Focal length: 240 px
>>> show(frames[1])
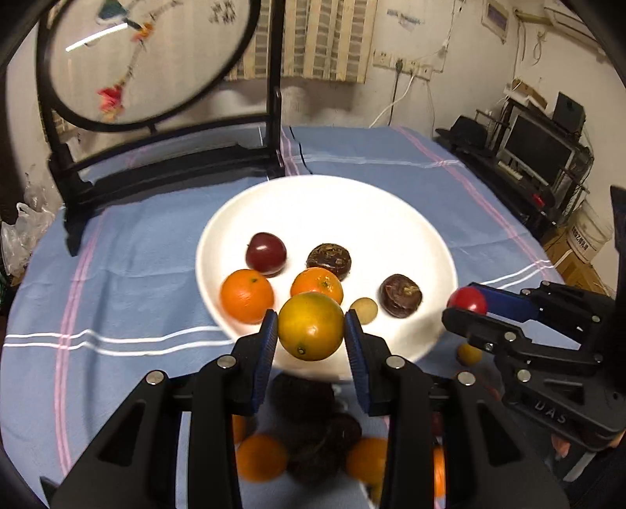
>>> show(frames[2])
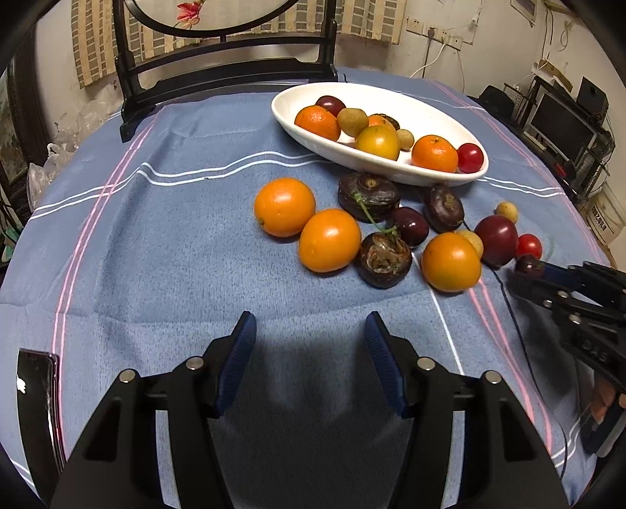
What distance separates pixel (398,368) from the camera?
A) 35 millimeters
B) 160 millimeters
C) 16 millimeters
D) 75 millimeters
D
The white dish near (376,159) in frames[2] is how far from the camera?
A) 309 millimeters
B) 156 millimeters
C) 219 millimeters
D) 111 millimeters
B
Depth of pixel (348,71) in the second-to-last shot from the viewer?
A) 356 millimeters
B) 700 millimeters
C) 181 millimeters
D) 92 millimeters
B
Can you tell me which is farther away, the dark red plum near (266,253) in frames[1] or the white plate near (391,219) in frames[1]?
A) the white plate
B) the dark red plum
A
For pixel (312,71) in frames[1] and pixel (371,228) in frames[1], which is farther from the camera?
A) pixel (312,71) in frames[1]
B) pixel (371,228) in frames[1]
A
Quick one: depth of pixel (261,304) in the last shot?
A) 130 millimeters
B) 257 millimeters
A
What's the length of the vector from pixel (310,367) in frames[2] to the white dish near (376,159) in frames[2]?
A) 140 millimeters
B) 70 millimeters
A
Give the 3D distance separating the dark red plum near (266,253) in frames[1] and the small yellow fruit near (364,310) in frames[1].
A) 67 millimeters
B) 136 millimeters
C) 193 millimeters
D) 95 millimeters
D
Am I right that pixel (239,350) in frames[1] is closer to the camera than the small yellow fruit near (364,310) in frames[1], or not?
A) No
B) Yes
B
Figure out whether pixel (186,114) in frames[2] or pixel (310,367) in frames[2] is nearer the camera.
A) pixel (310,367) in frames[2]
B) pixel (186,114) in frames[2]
A
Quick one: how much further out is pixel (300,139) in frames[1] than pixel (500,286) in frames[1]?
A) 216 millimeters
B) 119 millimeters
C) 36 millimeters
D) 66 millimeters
A
